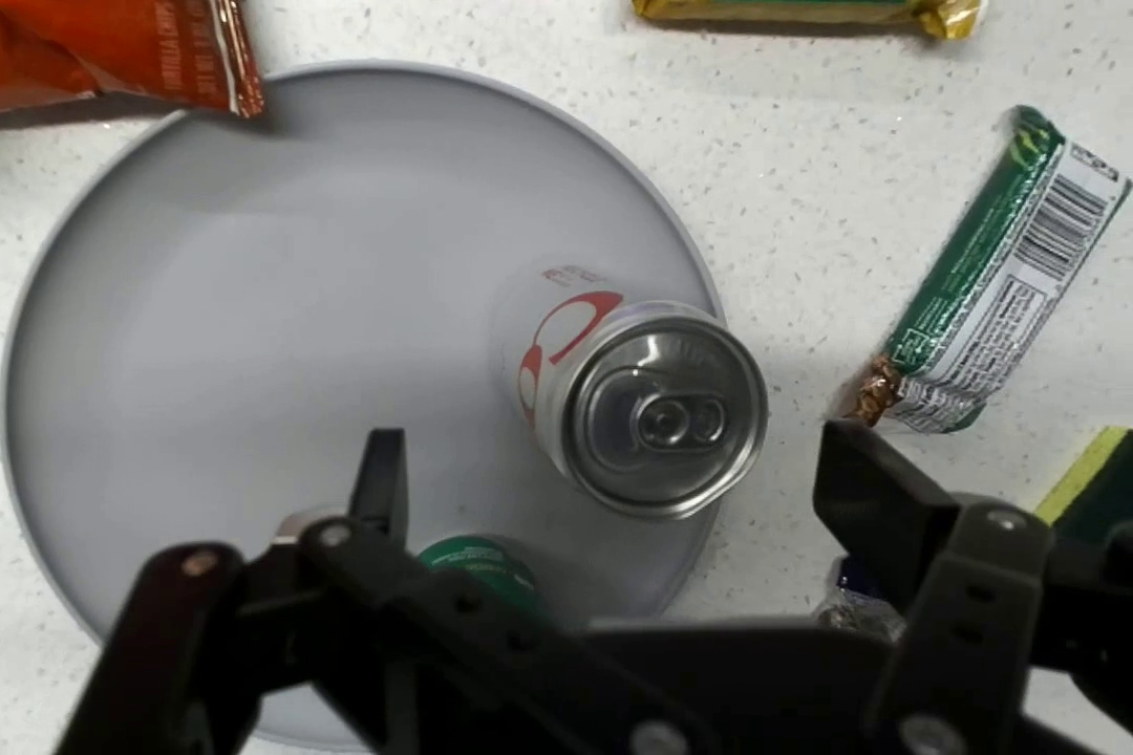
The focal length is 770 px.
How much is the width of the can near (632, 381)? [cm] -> About 5.3 cm.
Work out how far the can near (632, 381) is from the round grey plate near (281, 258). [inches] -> Close to 5.6 in.
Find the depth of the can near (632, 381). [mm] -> 194 mm.
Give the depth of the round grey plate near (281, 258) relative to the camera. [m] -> The camera is 0.275 m from the round grey plate near (281, 258).
